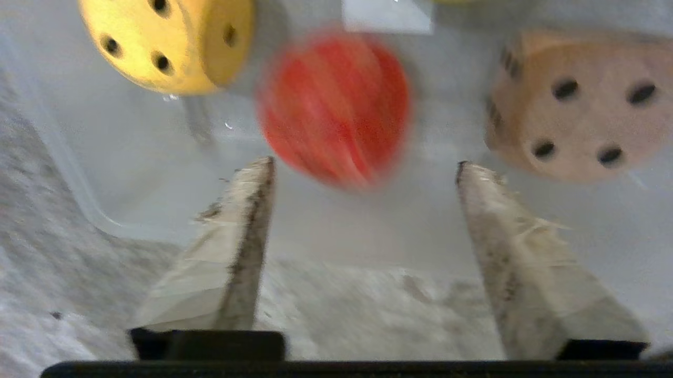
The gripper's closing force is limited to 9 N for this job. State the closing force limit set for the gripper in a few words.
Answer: 9 N
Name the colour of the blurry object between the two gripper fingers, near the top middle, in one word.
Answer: Red
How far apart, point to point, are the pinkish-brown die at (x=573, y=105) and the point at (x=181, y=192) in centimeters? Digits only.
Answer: 22.7
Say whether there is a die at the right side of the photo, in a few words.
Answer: Yes, there is.
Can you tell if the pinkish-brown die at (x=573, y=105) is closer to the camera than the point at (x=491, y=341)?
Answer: yes
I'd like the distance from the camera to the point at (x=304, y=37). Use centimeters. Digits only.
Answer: 16.2
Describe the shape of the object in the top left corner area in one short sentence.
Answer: It is a cube with rounded corners.
